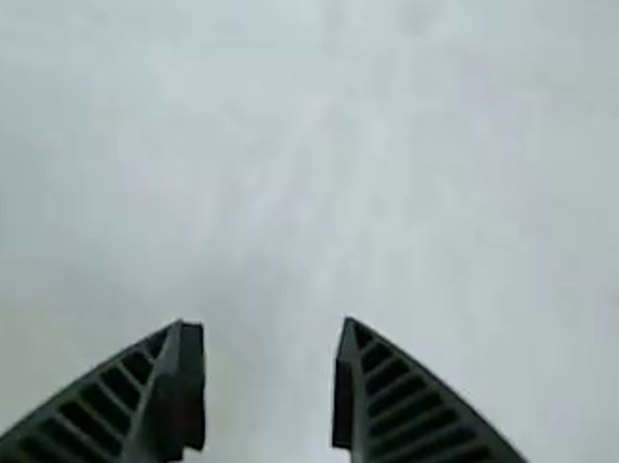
### Give me the range from the camera to pixel column 150, row 399. Roughly is fine.
12 centimeters.

### What's the depth of pixel column 158, row 61 in this frame? Roughly is fine.
21 centimeters.

### What depth would a depth sensor at the camera report for pixel column 618, row 279? Roughly is fine.
17 centimeters.

### Estimate how far pixel column 84, row 236 lies from pixel column 618, row 279 in the physical scene. Roughly is fine.
11 centimeters.

### Pixel column 84, row 236 is further than pixel column 338, row 355 by how much? Roughly is fine.
7 centimeters.

